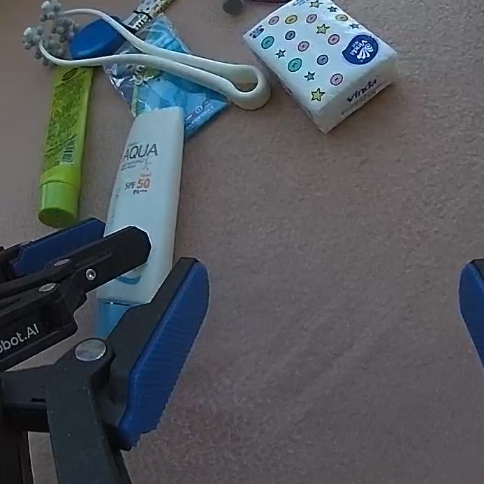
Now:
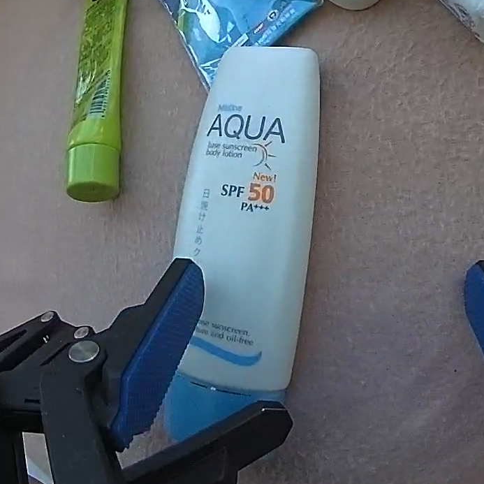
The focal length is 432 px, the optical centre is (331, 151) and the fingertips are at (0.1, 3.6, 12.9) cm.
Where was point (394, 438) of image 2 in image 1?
[265, 379]
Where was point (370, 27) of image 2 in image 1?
[257, 121]
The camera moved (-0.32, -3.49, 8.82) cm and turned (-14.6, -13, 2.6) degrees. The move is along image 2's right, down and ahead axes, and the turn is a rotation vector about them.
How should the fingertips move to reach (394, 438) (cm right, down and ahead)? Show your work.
In image 1: (265, 379)
Lens distortion: too large to triangulate
Depth by eye ≈ 11.7 cm
Right of the camera ≈ 2.0 cm
Down from the camera ≈ 9.3 cm
Offset = (right, down, depth) - fingertips = (2.0, 9.3, 11.7) - (0.1, 3.6, 12.9) = (1.9, 5.7, -1.2) cm
Is that point where the fingertips would close? no
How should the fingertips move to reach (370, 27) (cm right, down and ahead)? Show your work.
In image 1: (257, 121)
Lens distortion: too large to triangulate
Depth by eye ≈ 14.9 cm
Right of the camera = (x - centre x) × depth / focal length = (370 - 331) × 14.9 / 432 = 1.3 cm
Down from the camera = (y - centre y) × depth / focal length = (27 - 151) × 14.9 / 432 = -4.3 cm
Offset = (right, down, depth) - fingertips = (1.3, -4.3, 14.9) - (0.1, 3.6, 12.9) = (1.2, -7.9, 2.0) cm
Is that point where the fingertips would close? no
